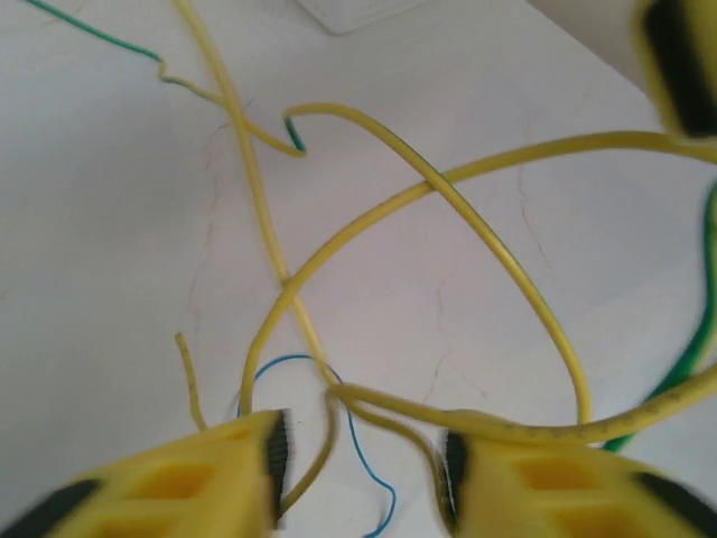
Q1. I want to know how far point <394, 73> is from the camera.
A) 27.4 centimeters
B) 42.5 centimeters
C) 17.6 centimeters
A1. B

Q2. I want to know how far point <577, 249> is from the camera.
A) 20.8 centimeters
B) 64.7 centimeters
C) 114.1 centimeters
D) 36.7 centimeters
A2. D

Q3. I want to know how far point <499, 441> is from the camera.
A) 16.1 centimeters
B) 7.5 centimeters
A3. B

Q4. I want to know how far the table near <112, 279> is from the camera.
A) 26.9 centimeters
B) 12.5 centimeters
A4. A

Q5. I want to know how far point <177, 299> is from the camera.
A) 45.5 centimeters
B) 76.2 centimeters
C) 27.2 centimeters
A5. C

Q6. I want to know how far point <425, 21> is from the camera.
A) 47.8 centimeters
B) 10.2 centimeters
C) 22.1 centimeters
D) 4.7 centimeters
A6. A

